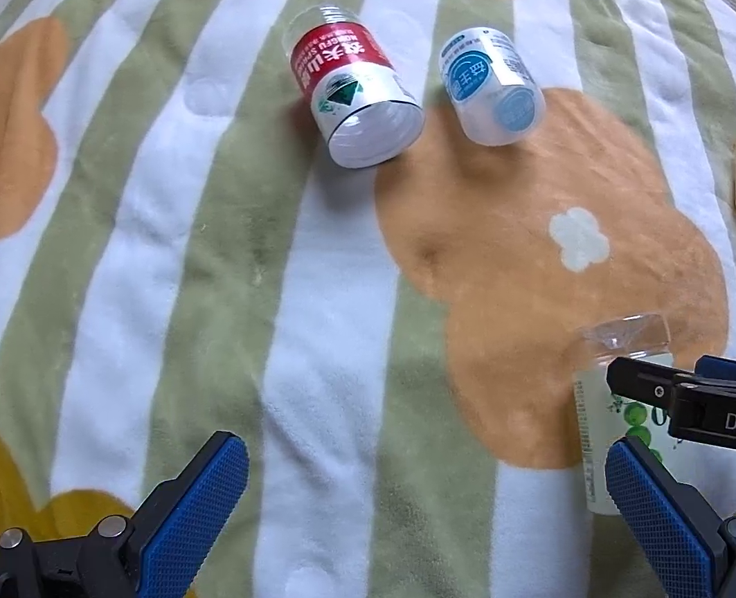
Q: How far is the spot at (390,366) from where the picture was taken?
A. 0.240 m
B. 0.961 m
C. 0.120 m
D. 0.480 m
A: A
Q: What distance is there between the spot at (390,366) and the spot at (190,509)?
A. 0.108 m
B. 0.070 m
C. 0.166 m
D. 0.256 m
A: C
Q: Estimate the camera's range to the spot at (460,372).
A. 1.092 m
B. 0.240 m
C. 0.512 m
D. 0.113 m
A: B
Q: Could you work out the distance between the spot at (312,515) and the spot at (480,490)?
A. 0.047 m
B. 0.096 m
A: B
